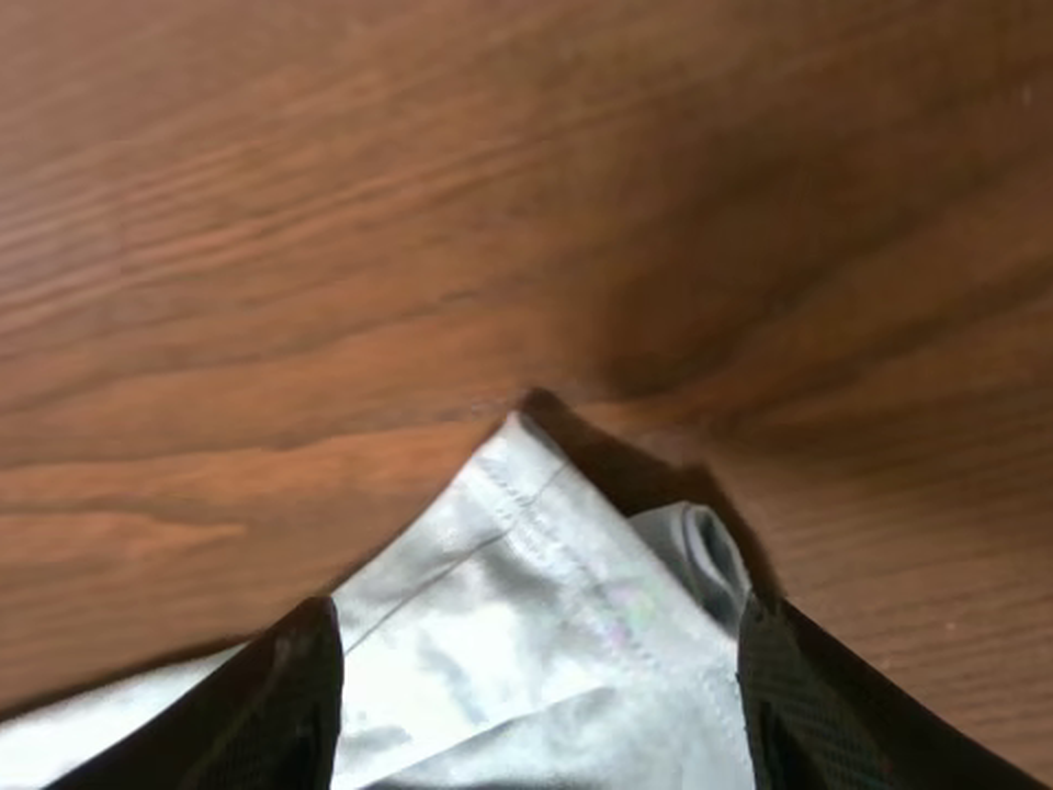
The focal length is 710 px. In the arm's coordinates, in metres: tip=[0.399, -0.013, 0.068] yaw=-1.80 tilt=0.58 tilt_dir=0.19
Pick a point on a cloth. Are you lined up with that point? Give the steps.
Cloth: pixel (538, 617)
Going straight down, the gripper lands at: (611, 579)
Error right in the image ≈ -0.017 m
Error up in the image ≈ -0.009 m
Image right, in the arm's axes = (cos(yaw), sin(yaw)) = (cos(-1.80), sin(-1.80)) = (-0.227, -0.974)
Image up, in the arm's axes = (-sin(yaw), cos(yaw)) = (0.974, -0.227)
Move = error right · image right + error up · image up = -0.017 · (-0.227, -0.974) + (-0.009) · (0.974, -0.227) = (-0.005, 0.019) m
New position = tip + move = (0.399, -0.013) + (-0.005, 0.019) = (0.394, 0.006) m
Length of the move = √((-0.005)² + 0.019²) = 0.01965 m
Lined up (within 0.02 m)? 0.01965 < 0.02, so yes
